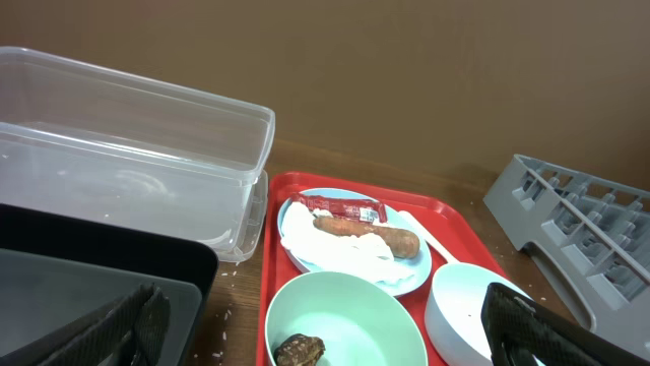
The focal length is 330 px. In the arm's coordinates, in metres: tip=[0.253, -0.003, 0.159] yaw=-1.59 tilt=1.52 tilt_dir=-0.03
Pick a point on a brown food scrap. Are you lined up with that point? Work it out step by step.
Brown food scrap: at (301, 350)
Where the gripper would land if lowered straight down: below the picture
Gap right in the picture ≈ 0.023 m
Gap up in the picture ≈ 0.085 m
Picture right, in the arm's axes = (cos(yaw), sin(yaw)) = (cos(-1.59), sin(-1.59)) = (-0.019, -1.000)
Picture up, in the arm's axes = (-sin(yaw), cos(yaw)) = (1.000, -0.019)
Move = gap right * picture right + gap up * picture up = 0.023 * (-0.019, -1.000) + 0.085 * (1.000, -0.019) = (0.085, -0.025) m
Target = tip + move = (0.253, -0.003) + (0.085, -0.025) = (0.338, -0.028) m
Distance to move = sqrt(0.085^2 + (-0.025)^2) = 0.089 m
Lined up (within 0.02 m)? 0.089 >= 0.02, so no
